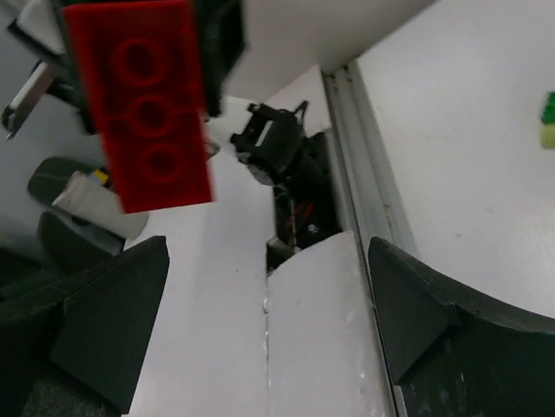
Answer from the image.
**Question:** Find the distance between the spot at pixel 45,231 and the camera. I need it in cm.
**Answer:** Around 168.0cm.

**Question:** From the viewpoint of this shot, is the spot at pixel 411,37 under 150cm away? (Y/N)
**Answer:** Y

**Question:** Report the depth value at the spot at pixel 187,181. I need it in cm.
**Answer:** Close to 13.3cm.

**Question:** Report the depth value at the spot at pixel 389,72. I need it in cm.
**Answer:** It's about 59.1cm away.

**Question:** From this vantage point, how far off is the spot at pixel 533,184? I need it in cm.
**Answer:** 36.1cm.

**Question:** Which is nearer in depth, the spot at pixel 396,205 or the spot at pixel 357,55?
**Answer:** Pretty sure it's the spot at pixel 396,205.

